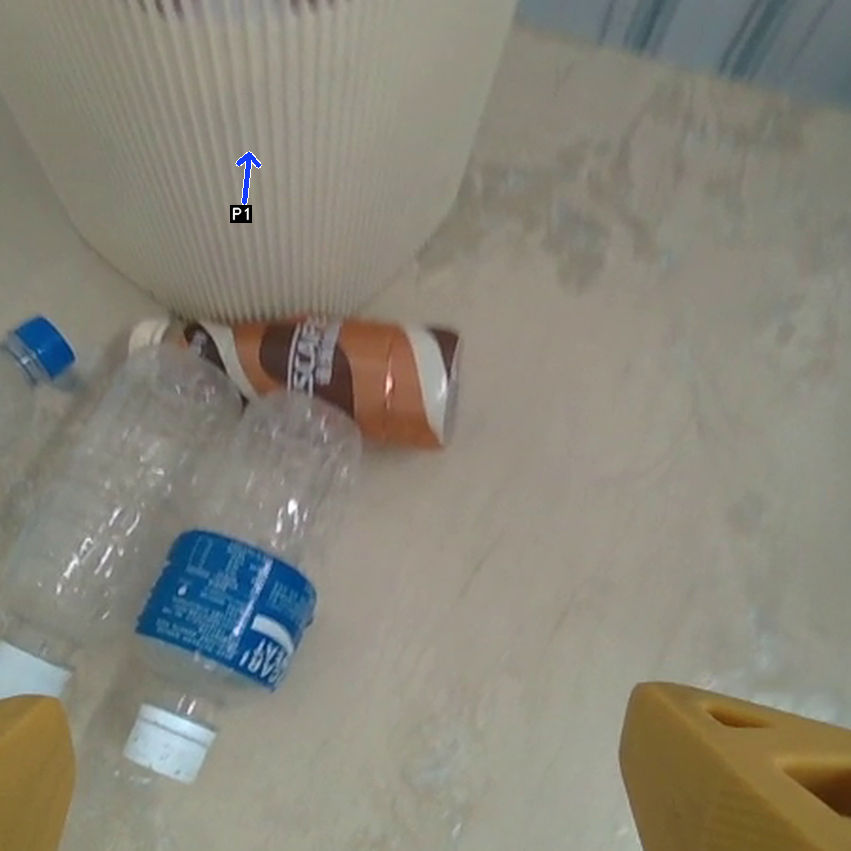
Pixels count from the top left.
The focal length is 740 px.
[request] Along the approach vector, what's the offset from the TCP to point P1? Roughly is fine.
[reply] 220 millimeters
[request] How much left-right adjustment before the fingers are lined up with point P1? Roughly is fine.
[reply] 33 millimeters to the left
